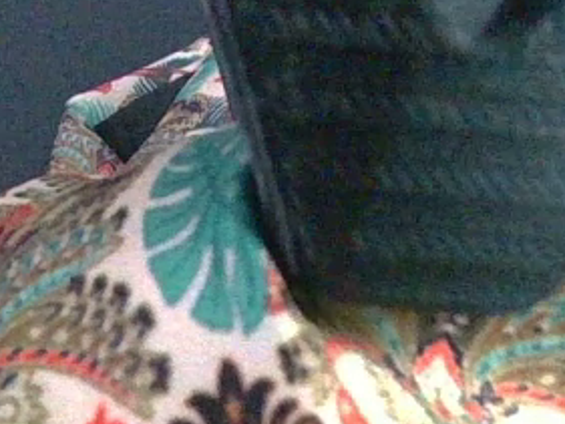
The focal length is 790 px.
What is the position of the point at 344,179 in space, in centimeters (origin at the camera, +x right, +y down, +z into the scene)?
(0.3, -0.2, 4.6)

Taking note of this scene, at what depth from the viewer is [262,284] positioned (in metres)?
0.05

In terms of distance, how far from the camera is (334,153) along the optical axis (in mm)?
45

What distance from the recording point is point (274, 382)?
0.05 m

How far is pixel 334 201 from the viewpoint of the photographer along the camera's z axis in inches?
1.84

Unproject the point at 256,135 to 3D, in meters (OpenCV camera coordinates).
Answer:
(-0.002, -0.004, 0.045)

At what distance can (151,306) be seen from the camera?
0.05 m

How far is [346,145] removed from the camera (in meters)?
0.04

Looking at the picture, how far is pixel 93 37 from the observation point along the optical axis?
0.514 ft

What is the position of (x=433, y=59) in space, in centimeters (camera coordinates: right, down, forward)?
(0.8, -0.8, 4.4)

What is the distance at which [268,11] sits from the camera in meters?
0.04

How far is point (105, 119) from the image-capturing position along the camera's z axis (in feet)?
0.45
